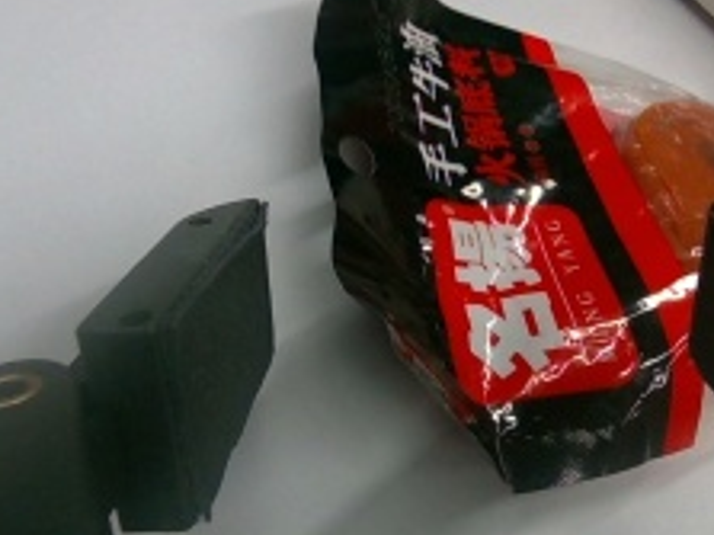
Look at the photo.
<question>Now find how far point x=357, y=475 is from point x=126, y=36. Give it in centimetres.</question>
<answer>approximately 10.1 cm</answer>
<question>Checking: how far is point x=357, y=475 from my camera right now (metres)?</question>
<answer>approximately 0.110 m</answer>
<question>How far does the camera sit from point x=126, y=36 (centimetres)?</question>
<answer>approximately 15.0 cm</answer>
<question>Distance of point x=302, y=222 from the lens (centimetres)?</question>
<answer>approximately 13.5 cm</answer>
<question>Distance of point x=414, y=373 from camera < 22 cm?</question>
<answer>yes</answer>
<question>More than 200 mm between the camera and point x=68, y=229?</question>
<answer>no</answer>
